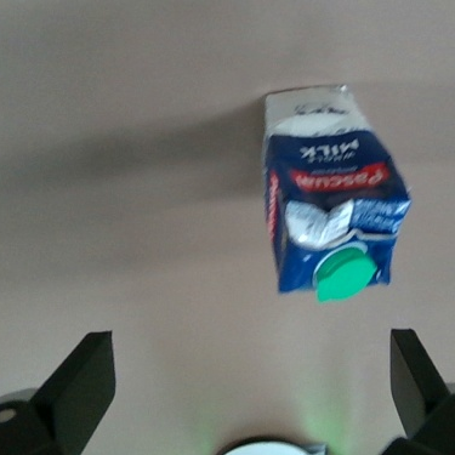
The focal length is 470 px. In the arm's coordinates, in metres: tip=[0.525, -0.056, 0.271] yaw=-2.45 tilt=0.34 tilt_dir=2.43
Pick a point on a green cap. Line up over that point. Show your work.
Green cap: at (343, 274)
Going straight down, the gripper lands at: (248, 100)
Error right in the picture ≈ 0.047 m
Error up in the picture ≈ -0.033 m
Picture right, in the arm's axes = (cos(yaw), sin(yaw)) = (cos(-2.45), sin(-2.45)) = (-0.770, -0.638)
Picture up, in the arm's axes = (-sin(yaw), cos(yaw)) = (0.638, -0.770)
Move = error right × picture right + error up × picture up = 0.047 × (-0.770, -0.638) + (-0.033) × (0.638, -0.770) = (-0.057, -0.005) m
New position = tip + move = (0.525, -0.056) + (-0.057, -0.005) = (0.468, -0.061) m
Distance to move = √((-0.057)² + (-0.005)²) = 0.057 m
Lined up already (within 0.02 m)? 0.057 ≥ 0.02, so no
